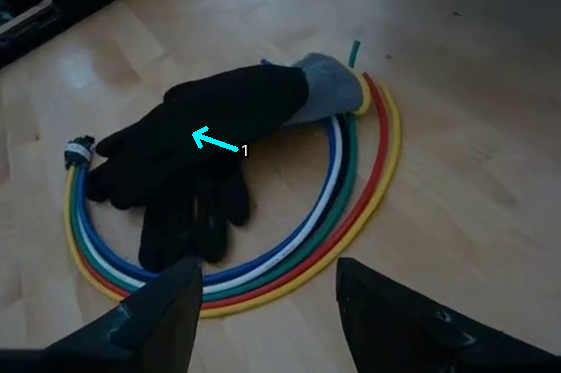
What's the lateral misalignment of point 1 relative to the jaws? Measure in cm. Left: 3.8 cm
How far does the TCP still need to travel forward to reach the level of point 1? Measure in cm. Approx. 17.1 cm
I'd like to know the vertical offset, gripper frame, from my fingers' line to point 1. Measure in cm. Up: 1.0 cm
